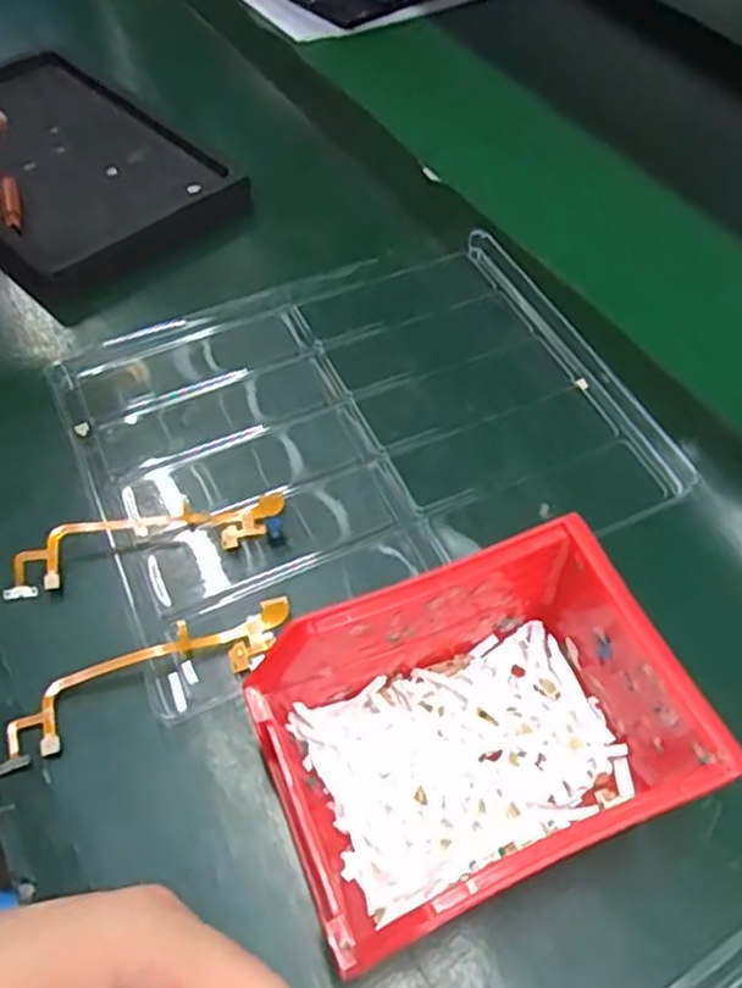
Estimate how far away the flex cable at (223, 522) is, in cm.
37.0
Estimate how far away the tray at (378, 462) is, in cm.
41.4
